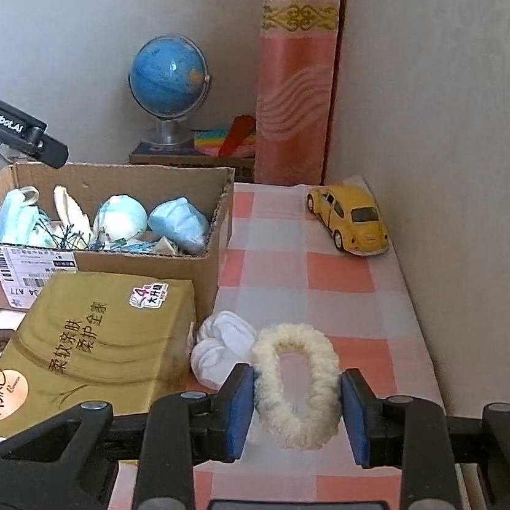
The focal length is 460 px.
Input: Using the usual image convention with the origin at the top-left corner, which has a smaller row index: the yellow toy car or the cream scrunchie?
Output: the yellow toy car
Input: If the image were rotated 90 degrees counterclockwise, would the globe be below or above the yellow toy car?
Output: below
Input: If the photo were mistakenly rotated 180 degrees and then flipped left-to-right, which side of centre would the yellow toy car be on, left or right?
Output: right
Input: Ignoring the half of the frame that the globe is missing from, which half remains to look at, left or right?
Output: left
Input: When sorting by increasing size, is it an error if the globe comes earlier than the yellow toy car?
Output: yes
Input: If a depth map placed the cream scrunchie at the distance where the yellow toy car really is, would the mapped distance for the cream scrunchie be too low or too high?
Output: too high
